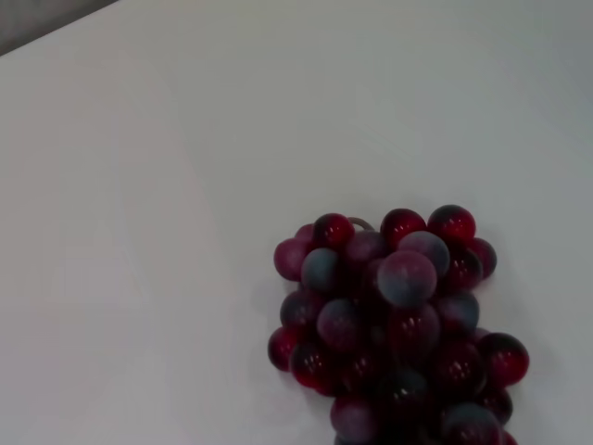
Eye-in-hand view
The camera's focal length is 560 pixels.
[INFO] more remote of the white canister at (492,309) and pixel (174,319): No white canister in view.
